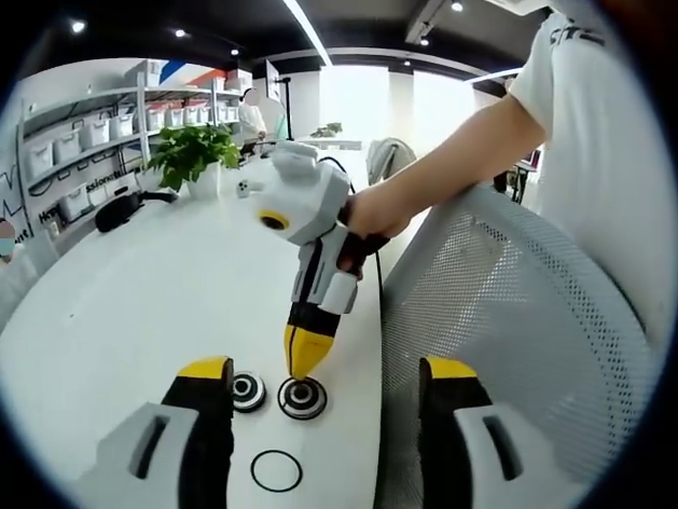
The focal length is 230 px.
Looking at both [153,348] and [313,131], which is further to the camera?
[313,131]

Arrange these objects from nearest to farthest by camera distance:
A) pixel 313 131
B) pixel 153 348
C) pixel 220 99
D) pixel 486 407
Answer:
1. pixel 486 407
2. pixel 153 348
3. pixel 220 99
4. pixel 313 131

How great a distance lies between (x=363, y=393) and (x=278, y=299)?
0.569 feet

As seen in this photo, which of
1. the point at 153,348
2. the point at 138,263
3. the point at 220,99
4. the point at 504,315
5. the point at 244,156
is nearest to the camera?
the point at 504,315

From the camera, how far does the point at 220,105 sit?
3.044 meters

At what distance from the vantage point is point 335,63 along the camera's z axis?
401.9 cm

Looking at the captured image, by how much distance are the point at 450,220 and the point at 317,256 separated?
162 millimetres

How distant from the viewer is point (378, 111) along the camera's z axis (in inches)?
182.47

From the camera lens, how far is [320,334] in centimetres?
16.7

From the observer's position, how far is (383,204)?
8.27 inches

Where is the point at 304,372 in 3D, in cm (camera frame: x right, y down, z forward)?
(-2.8, 9.7, 16.8)

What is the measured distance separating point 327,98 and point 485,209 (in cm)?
569.7

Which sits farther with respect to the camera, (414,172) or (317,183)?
(414,172)

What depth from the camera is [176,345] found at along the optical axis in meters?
0.220

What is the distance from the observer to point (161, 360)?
0.196 metres

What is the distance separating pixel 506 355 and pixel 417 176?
0.616ft

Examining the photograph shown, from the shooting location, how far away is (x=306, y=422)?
0.166m

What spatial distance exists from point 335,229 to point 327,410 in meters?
0.166

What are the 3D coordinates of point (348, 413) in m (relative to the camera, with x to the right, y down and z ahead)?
(0.010, 0.148, 0.175)

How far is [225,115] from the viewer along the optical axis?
2.941 metres

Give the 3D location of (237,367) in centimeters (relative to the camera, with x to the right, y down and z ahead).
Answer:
(-11.0, 12.3, 21.0)

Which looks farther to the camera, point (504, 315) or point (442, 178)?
point (442, 178)

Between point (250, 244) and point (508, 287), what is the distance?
43.2 centimetres
